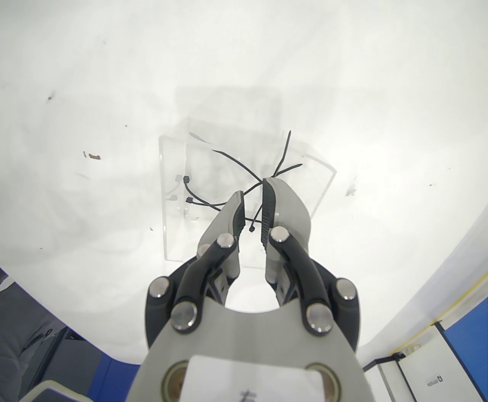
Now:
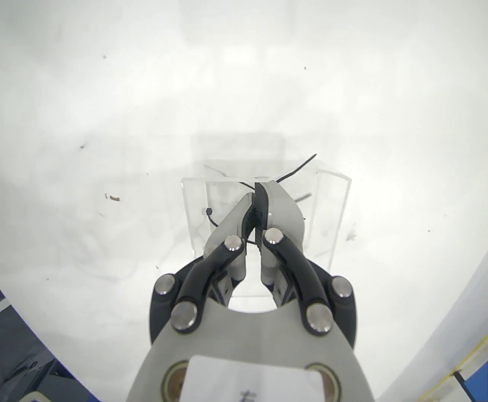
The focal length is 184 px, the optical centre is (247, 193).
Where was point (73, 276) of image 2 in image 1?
[62, 244]
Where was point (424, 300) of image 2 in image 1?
[415, 256]
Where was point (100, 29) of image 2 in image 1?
out of view
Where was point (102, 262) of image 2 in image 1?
[90, 227]
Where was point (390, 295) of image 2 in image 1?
[383, 251]
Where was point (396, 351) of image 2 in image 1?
[384, 304]
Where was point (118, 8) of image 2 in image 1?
out of view
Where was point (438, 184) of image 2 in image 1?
[443, 134]
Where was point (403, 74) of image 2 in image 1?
[416, 3]
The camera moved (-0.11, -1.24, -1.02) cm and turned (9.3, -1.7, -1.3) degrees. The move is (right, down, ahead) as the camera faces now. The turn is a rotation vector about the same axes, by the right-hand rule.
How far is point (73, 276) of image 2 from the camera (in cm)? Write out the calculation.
In image 1: (62, 244)
Lens distortion: too large to triangulate
Depth by eye ≈ 17.4 cm
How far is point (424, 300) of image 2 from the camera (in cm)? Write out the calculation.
In image 1: (415, 256)
Lens distortion: too large to triangulate
Depth by eye ≈ 19.9 cm
